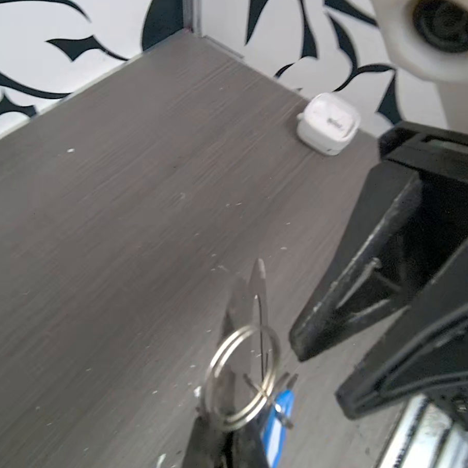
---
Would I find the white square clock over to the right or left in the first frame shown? Right.
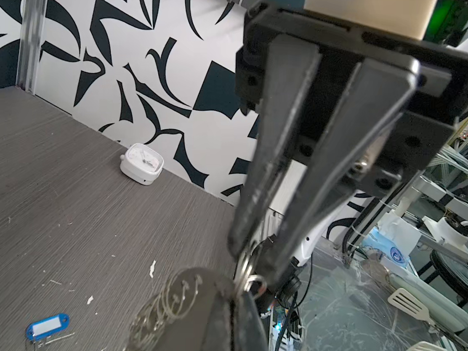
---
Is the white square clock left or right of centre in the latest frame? Left.
